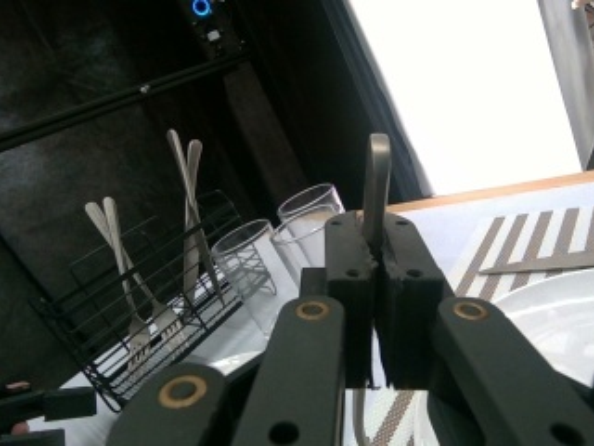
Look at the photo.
Estimate depth: the spot at pixel (153, 64). -> About 138 cm.
Estimate depth: the spot at pixel (576, 82). -> About 162 cm.
Please determine whether the spot at pixel (45, 164) is closer to the camera than the spot at pixel (167, 58). -> Yes.
Looking at this photo, what's the depth of the spot at pixel (411, 380)? -> About 8 cm.
What's the distance to the spot at pixel (73, 78) from the camera position? -> About 123 cm.
Distance of the spot at pixel (60, 62) from the lens? -> About 121 cm.
